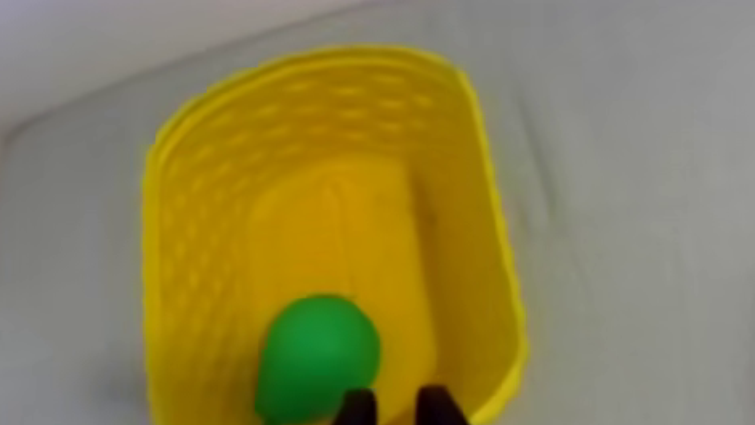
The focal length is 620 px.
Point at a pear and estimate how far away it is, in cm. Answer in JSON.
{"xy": [318, 358], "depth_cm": 35.5}
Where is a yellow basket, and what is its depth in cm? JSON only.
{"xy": [489, 199], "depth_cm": 29.2}
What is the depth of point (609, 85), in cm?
41.1
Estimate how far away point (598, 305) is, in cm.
38.2
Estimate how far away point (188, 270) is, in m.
0.342
